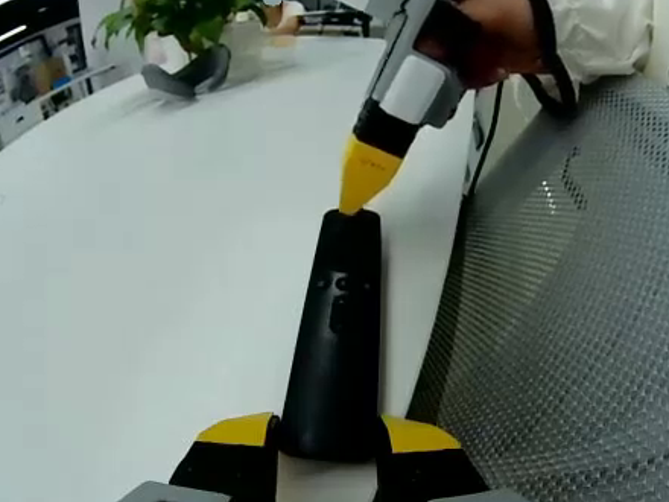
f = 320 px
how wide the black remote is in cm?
About 4 centimeters.
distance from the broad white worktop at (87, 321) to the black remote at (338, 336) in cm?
About 15 centimeters.
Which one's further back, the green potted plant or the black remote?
The green potted plant.
